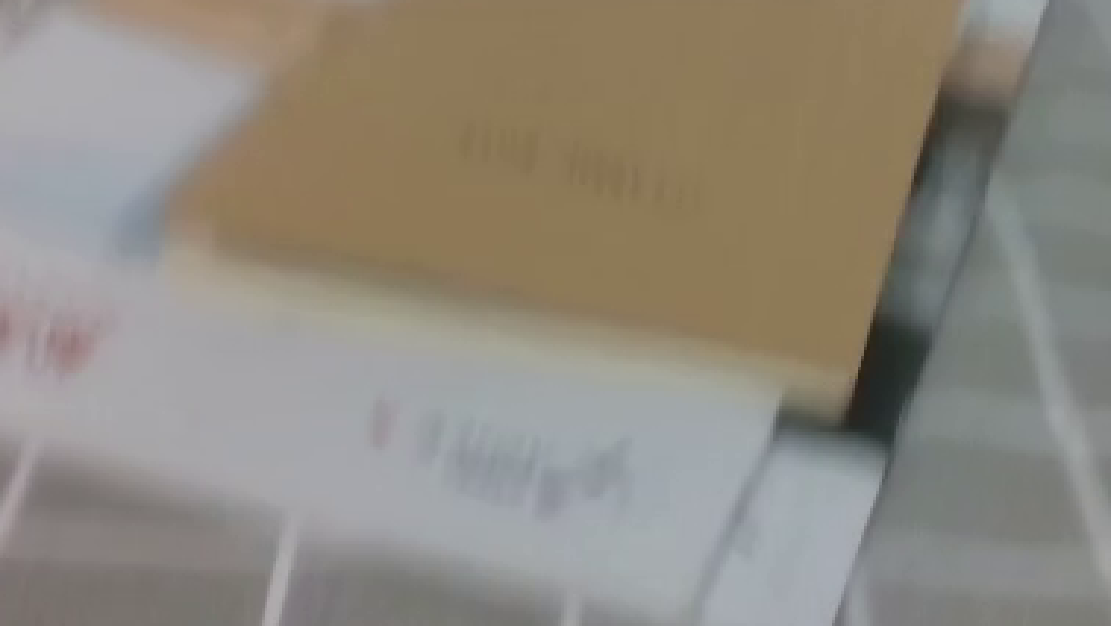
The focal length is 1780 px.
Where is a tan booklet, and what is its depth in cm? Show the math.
Location: (592, 121)
Edge pixels: (327, 28), (914, 181)
Apparent size = √((914 − 327)² + (181 − 28)²) = 607 px
Actual size ≈ 14.4 cm
Distance from the camera = focal length × actual size ÷ apparent size = 1780 × 14.4 ÷ 607 = 42.2 cm
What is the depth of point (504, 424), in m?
0.324
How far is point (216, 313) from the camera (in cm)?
34.5
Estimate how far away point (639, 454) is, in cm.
32.0
